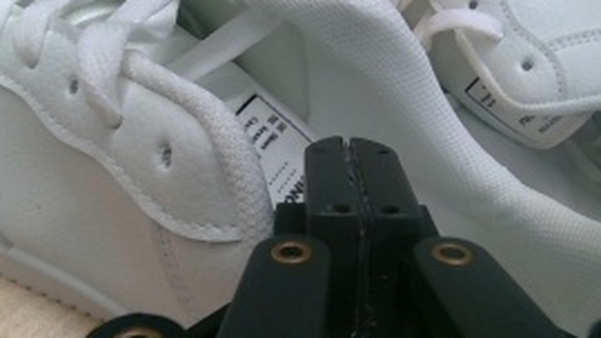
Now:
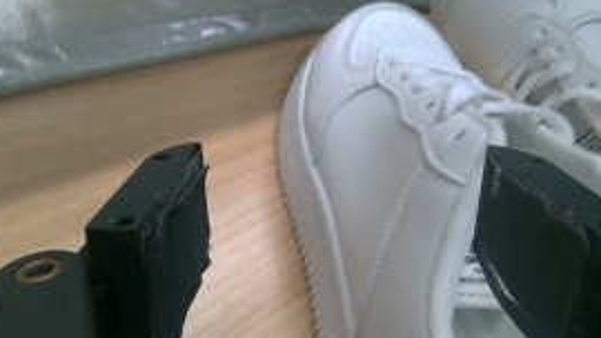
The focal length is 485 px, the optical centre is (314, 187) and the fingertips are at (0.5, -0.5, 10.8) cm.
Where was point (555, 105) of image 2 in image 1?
[425, 39]
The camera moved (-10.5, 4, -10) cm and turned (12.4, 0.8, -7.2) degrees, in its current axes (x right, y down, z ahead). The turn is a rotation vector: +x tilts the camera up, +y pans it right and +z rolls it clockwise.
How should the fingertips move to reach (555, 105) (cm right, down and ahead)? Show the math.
Match in image 1: (425, 39)
Lens distortion: small
Corrected for the turn = (425, 39) rotated by (-12.4, -0.8, 7.2) degrees = (424, 162)
Shift in x = 424 − 555 = -131 px
Pixels from centre = 424 − 314 = 110 px
Depth = (focal length × move right − pixels from centre × move ahead) ÷ shift = (485 × (-10.5) − 110 × (-10)) ÷ (-131) = (-5092.5 − (-1100)) ÷ (-131) = -3992.5 ÷ (-131) = 30.5 cm
Right of the camera ≈ 15.3 cm
Down from the camera ≈ -5.2 cm
Offset = (right, down, depth) − fingertips = (15.3, -5.2, 30.5) − (0.5, -0.5, 10.8) = (14.8, -4.7, 19.7) cm
Between the fingers? no
